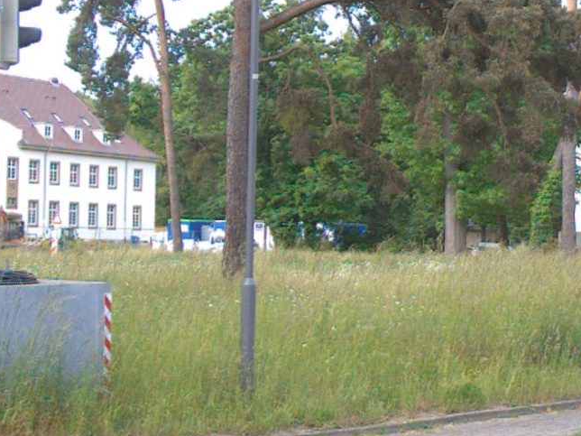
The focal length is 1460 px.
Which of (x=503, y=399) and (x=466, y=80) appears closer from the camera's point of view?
(x=503, y=399)

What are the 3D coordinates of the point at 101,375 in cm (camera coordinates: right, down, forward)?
(-133, 107, 1053)

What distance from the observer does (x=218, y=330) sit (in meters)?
13.7

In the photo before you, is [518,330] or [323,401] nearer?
[323,401]

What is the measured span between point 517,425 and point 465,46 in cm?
1110

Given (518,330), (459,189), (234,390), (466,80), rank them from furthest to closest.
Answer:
(459,189), (466,80), (518,330), (234,390)

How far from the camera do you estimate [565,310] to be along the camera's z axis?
14.3 m

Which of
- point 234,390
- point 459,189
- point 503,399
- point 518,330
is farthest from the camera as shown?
point 459,189

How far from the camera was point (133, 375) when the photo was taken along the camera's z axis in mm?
10719

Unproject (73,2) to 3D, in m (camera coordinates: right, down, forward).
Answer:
(-10.68, -10.21, 73.91)

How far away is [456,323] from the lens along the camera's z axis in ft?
43.8

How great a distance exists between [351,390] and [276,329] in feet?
5.08

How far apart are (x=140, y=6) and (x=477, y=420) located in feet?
225

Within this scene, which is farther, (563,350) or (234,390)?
(563,350)

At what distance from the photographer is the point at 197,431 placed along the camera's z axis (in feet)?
34.3

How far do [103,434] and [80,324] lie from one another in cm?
74

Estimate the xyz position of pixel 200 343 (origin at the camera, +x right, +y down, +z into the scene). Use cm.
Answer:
(-72, 97, 1193)

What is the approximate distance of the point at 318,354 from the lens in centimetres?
1264

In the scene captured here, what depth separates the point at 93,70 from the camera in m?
75.1

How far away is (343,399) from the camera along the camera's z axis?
11.5m

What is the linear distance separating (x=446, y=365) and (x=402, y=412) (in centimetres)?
100

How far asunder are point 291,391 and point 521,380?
9.02ft

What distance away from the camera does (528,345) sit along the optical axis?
13832mm
